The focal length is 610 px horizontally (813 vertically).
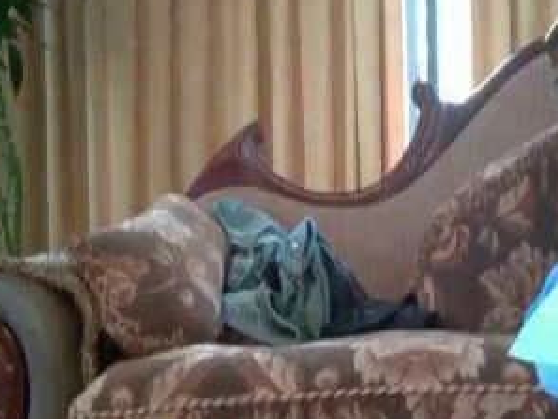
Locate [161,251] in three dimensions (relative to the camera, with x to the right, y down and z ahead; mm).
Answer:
(-253, 71, 1371)

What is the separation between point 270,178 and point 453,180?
59.3cm

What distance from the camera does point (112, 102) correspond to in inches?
110.41

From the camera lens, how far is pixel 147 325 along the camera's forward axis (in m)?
1.259

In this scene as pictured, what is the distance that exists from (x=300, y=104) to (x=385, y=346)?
159.1 cm

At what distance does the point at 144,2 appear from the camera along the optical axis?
275.4cm

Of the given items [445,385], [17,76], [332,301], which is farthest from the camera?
[17,76]

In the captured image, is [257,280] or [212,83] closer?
[257,280]

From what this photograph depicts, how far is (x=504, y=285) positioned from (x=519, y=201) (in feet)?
0.633

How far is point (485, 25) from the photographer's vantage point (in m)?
2.430

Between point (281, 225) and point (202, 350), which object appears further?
point (281, 225)

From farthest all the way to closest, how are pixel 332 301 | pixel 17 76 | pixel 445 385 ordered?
pixel 17 76 → pixel 332 301 → pixel 445 385

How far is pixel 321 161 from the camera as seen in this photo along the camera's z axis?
262.1 centimetres

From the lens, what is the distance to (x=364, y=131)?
99.99 inches

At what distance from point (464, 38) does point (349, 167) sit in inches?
24.27

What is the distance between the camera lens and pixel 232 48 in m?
2.687

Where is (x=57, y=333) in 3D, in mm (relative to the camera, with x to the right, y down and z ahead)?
(-433, 184, 1250)

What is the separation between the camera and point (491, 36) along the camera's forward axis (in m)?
2.424

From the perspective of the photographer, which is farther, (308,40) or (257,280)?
(308,40)

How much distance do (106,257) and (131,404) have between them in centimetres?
27.1

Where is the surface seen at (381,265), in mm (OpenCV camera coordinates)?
(322, 131, 1886)

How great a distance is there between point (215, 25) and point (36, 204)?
98.6 cm

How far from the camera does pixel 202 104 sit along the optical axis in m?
2.736
